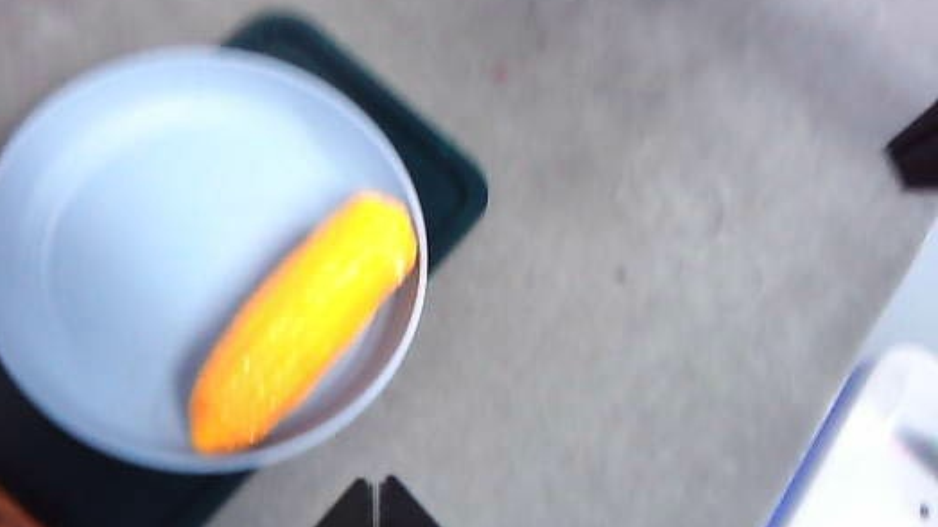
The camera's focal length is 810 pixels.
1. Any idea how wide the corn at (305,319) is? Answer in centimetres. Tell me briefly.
4.8 centimetres or so.
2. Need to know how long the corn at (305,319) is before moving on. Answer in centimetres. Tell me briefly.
Approximately 14.3 centimetres.
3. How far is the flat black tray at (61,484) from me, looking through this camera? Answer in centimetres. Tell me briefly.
Looks like 35.3 centimetres.
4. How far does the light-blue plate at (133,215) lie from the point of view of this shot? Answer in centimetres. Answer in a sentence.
It's roughly 40.4 centimetres from the lens.
